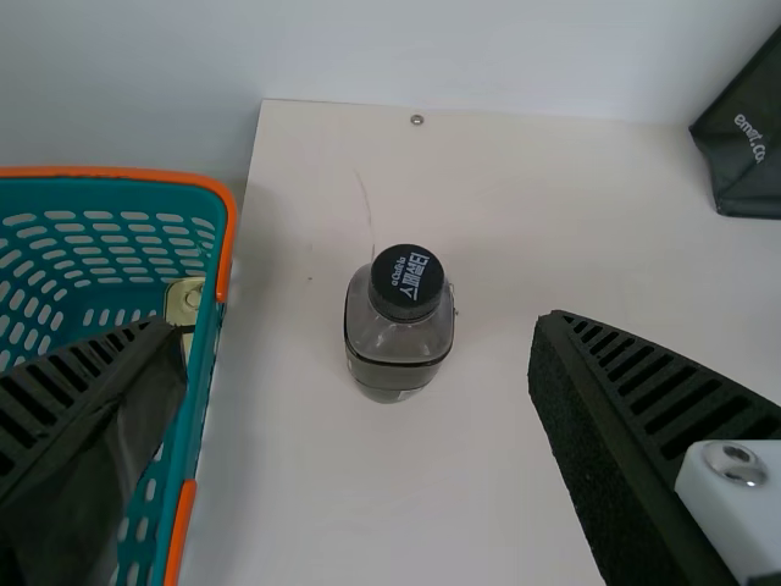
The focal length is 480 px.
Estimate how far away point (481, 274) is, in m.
0.441
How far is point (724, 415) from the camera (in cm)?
7.6
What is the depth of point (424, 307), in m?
0.243
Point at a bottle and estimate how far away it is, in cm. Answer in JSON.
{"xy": [399, 311], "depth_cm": 24.2}
